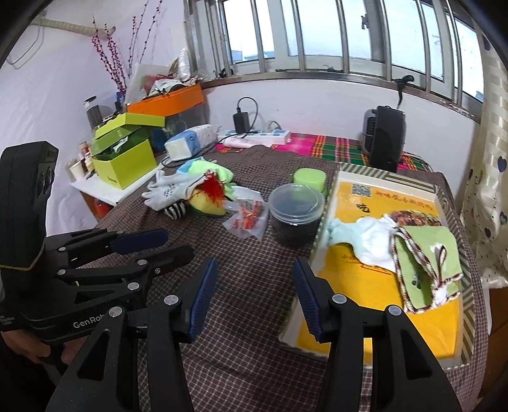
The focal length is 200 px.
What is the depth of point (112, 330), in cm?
5.0
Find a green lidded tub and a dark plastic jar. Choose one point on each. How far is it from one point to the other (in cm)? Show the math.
Green lidded tub: pixel (310, 179), depth ≈ 27.0 cm
Dark plastic jar: pixel (295, 219), depth ≈ 22.0 cm
Offset across the image ≈ 6.4 cm
Depth offset = 27.0 - 22.0 = 5.0 cm
Straight-line distance = sqrt(offset across the image^2 + depth offset^2) = sqrt(6.4^2 + 5.0^2) = 8.1 cm
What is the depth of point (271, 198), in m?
0.246
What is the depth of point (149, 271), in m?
0.113
